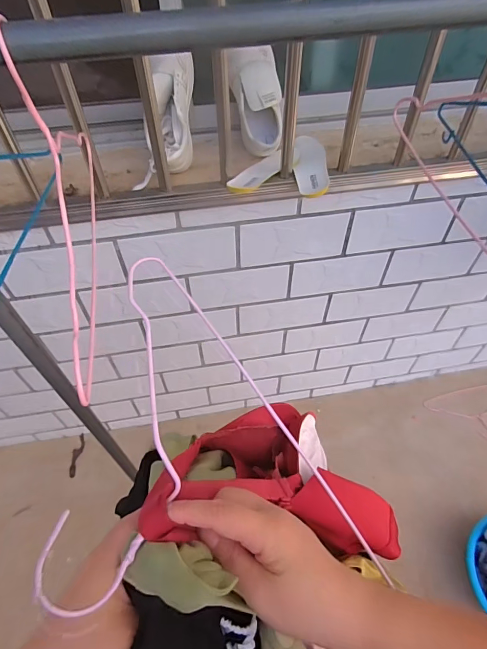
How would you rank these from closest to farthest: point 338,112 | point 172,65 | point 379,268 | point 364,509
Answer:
point 364,509 < point 172,65 < point 338,112 < point 379,268

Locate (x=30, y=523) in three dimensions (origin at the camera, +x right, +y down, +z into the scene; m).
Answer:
(-0.753, 0.704, 1.364)

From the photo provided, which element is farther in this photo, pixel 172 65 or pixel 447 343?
pixel 447 343

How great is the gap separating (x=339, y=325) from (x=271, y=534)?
1041 mm

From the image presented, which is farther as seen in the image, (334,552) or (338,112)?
(338,112)

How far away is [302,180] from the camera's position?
0.78 metres

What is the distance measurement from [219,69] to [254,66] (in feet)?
0.40

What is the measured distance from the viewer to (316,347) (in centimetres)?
131.7

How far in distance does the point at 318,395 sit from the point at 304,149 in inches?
39.75

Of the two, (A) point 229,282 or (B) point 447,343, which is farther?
(B) point 447,343

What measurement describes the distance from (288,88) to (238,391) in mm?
1022

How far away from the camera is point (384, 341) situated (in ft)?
4.46

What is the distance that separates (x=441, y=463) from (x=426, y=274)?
0.71 meters

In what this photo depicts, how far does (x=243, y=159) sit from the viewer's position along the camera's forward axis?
85.6cm

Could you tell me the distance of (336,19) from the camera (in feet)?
0.90

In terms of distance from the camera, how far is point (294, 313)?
1145mm

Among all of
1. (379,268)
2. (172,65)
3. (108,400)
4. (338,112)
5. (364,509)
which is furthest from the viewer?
(108,400)

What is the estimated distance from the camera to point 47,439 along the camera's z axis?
1469 millimetres

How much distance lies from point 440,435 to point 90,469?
1309 mm

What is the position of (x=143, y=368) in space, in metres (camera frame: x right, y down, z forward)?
(-0.319, 0.141, 1.228)

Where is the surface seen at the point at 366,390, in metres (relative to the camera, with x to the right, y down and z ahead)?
(0.527, 0.283, 1.657)

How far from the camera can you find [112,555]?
0.26 meters

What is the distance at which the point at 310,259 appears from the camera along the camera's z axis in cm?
99.2
